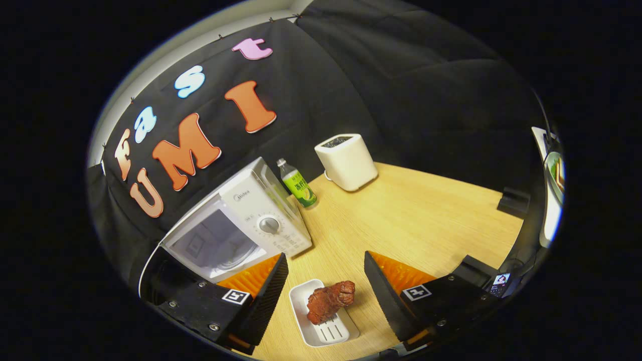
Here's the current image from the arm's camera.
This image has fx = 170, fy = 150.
measured depth of pixel (401, 78): 522mm
3D distance between pixel (331, 148) and pixel (401, 78): 565mm
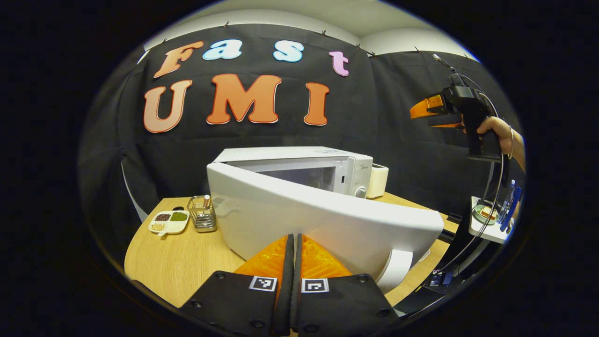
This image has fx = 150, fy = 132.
measured depth of pixel (401, 219): 89mm
3D distance between pixel (348, 149) and pixel (332, 239): 946mm
